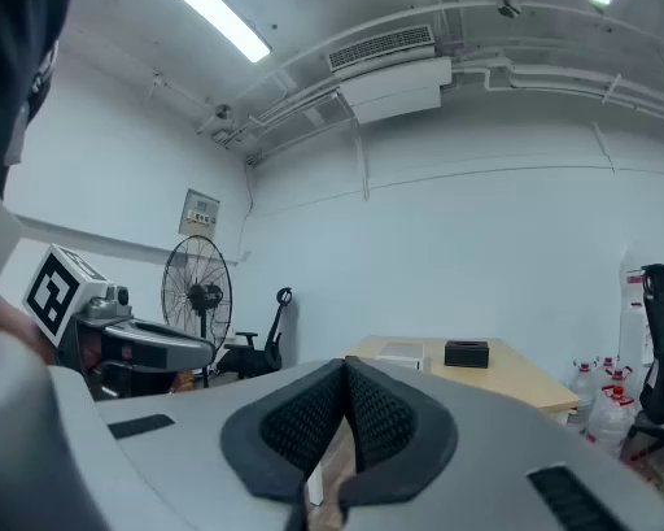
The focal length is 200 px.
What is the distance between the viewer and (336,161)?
2036 mm

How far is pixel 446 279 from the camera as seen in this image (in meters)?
1.37

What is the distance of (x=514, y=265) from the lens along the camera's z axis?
1.11 metres

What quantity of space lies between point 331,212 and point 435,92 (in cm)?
150.9

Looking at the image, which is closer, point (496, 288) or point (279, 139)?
point (496, 288)

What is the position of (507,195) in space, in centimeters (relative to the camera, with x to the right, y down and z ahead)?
(140.8, -56.5, 117.1)

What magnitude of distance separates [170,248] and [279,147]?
1.79 meters

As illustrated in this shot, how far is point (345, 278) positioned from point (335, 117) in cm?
197.2

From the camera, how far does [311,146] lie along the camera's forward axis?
226.2 centimetres

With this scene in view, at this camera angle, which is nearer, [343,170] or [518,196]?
[518,196]

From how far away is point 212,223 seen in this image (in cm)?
220.4

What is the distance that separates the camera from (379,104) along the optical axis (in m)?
1.47

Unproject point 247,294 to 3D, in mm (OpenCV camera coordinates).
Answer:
(-1101, 370, 2450)

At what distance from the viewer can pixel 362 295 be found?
1695 millimetres

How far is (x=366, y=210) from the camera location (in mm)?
1782

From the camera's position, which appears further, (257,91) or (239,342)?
(239,342)

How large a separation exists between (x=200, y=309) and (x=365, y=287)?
126.3cm

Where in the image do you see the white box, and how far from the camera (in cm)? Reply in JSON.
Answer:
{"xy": [402, 356], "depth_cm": 72.3}
